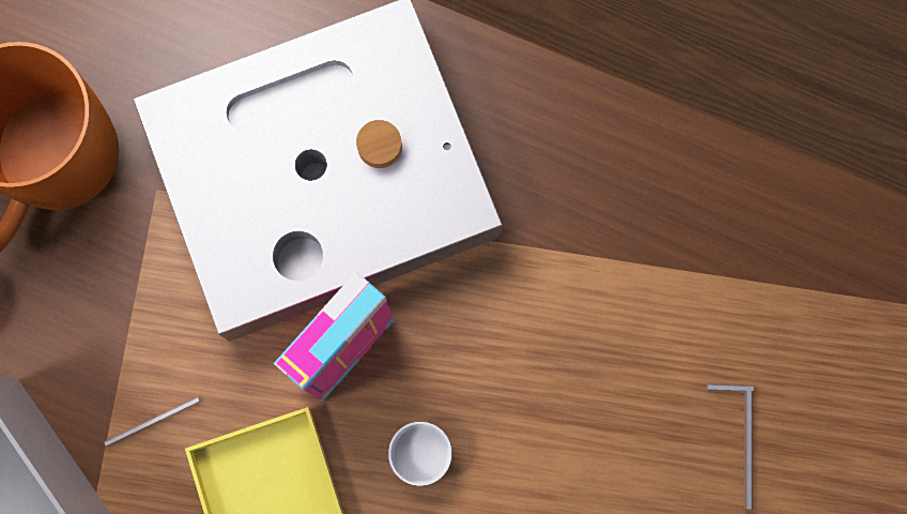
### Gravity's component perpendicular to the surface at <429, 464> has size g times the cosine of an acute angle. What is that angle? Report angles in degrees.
0°

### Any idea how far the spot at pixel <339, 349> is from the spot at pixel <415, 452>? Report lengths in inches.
4 inches

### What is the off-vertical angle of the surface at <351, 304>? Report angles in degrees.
90°

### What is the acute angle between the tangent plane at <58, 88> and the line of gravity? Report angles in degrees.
6°

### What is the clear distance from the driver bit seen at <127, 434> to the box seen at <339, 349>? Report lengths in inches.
2 inches

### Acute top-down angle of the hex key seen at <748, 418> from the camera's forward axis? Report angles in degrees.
2°

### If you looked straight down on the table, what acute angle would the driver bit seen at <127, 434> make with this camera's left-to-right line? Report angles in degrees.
26°

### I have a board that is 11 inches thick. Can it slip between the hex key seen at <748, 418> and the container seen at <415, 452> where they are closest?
Nope

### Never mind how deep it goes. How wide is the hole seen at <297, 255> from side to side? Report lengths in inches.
1 inch

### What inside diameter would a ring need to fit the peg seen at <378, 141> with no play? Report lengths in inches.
1 inch

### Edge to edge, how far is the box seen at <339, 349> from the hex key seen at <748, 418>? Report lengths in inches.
7 inches

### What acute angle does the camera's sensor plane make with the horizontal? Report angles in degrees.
10°

